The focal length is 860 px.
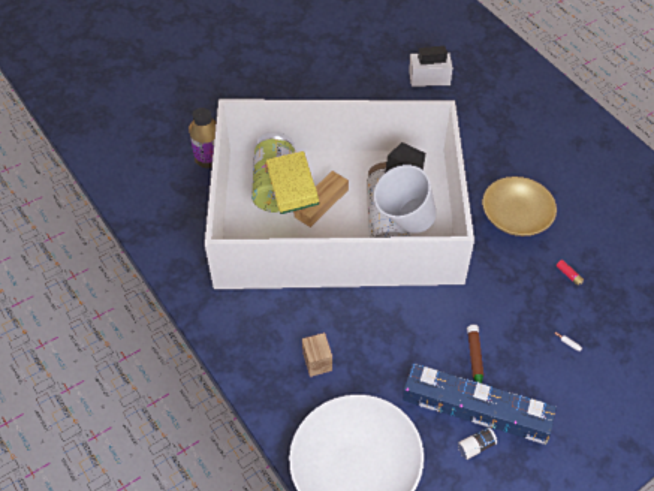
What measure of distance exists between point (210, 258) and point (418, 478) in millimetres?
449

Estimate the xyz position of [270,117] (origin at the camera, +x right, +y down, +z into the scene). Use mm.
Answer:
(-97, -220, 1485)

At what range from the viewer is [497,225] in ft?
4.642

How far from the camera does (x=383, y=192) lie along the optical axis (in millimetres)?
1334

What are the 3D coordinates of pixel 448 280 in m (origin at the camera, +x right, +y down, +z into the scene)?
(0.195, 0.057, 1.374)

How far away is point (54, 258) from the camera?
2476 millimetres

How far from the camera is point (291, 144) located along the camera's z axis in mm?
1483

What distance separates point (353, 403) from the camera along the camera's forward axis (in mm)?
1217

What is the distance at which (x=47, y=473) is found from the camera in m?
2.114

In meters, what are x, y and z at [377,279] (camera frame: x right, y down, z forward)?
(0.081, 0.054, 1.367)

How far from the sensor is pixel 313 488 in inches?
46.14

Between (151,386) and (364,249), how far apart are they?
1118 millimetres

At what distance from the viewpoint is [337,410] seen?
1.218 metres

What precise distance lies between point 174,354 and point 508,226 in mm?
1144

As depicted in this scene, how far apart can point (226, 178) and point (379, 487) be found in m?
0.595

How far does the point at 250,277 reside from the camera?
135.9cm
